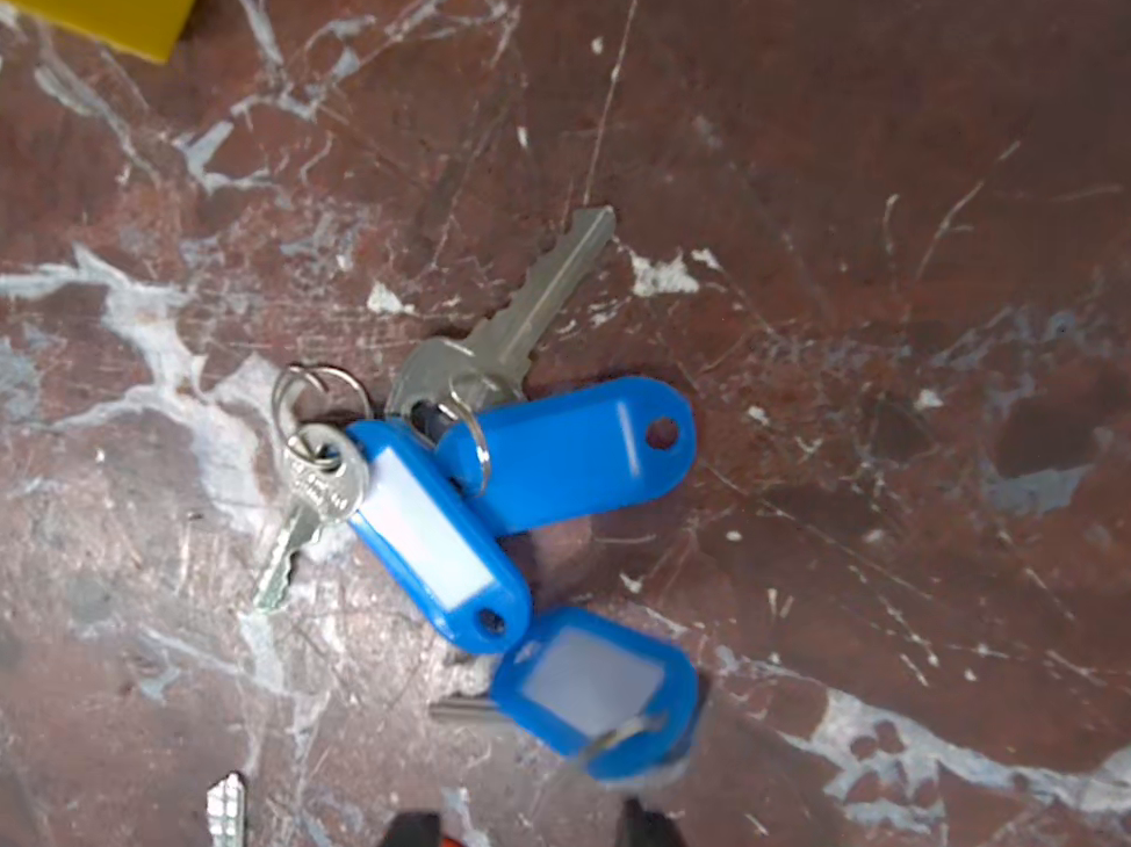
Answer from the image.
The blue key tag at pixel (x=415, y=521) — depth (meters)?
Estimated at 0.144 m.

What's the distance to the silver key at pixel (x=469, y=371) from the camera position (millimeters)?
I'd say 143 mm.

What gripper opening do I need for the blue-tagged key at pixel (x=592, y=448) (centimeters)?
Best guess: 2.1 cm.

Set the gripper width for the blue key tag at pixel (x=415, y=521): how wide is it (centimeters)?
About 1.9 cm.

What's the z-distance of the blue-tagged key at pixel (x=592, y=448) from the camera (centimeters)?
Close to 14.1 cm.

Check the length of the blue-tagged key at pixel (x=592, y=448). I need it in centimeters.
That's around 4.4 cm.

